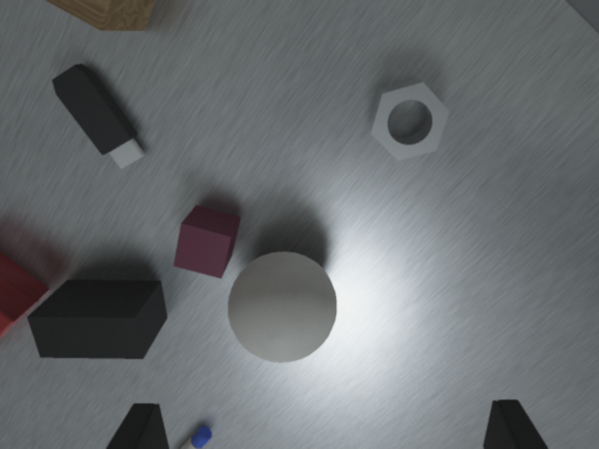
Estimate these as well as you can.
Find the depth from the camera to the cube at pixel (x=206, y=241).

Roughly 22.4 cm.

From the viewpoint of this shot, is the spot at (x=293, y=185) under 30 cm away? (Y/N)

Y.

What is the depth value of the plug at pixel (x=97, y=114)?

I'd estimate 21.9 cm.

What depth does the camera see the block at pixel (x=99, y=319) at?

Roughly 23.3 cm.

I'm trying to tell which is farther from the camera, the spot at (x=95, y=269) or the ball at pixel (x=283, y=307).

Probably the spot at (x=95, y=269).

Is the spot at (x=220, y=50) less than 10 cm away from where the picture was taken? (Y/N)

N.

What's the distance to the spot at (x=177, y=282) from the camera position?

I'd say 26.5 cm.

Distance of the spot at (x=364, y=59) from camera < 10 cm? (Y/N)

N.

